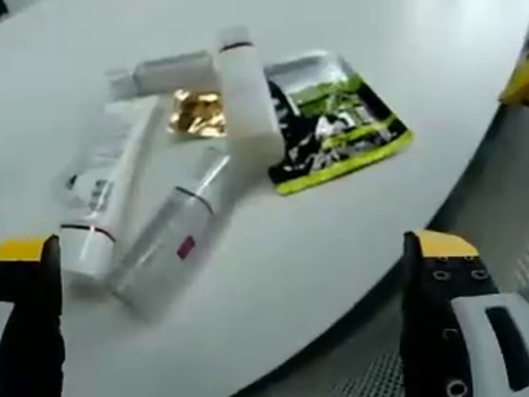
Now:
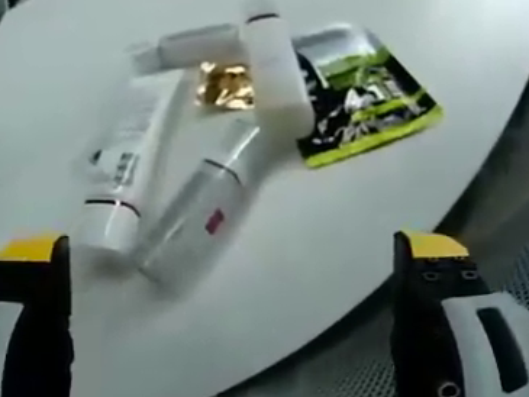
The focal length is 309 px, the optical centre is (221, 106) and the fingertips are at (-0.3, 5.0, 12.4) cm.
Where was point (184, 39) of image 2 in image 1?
[160, 67]
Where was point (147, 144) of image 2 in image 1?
[121, 170]
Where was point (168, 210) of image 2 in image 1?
[142, 236]
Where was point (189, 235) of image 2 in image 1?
[161, 261]
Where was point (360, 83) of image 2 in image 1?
[331, 110]
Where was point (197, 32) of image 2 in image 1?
[173, 60]
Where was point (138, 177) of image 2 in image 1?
[112, 203]
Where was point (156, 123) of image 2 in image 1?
[130, 150]
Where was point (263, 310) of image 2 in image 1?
[236, 333]
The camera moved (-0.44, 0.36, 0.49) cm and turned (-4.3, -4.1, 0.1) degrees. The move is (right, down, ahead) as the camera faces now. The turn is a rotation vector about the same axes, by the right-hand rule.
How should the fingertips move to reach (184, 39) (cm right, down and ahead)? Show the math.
Match in image 1: (160, 67)
Lens distortion: small
Without the rotation = (160, 67) rotated by (4.3, 4.1, -0.1) degrees = (182, 44)
Shift in y = 44 - 39 = 5 px, too small to triangulate
Estimated depth: about 31.0 cm
Right of the camera = (x - centre x) * depth / focal length = (184 - 221) * 31.0 / 309 = -3.7 cm
Down from the camera = (y - centre y) * depth / focal length = (39 - 106) * 31.0 / 309 = -6.7 cm
From the fingertips = (right, down, depth) - fingertips = (-3.7, -6.7, 31.0) - (-0.3, 5.0, 12.4) = (-3.4, -11.7, 18.6) cm
Between the fingers? no
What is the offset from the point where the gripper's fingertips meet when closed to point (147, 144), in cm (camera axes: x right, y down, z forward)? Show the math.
Match in image 1: (121, 170)
Lens distortion: small
Without the rotation = (121, 170) rotated by (4.3, 4.1, -0.1) degrees = (146, 145)
Shift in x = 146 - 147 = -1 px, too small to triangulate
Estimated depth: about 22.5 cm
Right of the camera: about -5.6 cm
Down from the camera: about 2.8 cm
From the fingertips = (right, down, depth) - fingertips = (-5.6, 2.8, 22.5) - (-0.3, 5.0, 12.4) = (-5.3, -2.2, 10.1) cm
Between the fingers? no
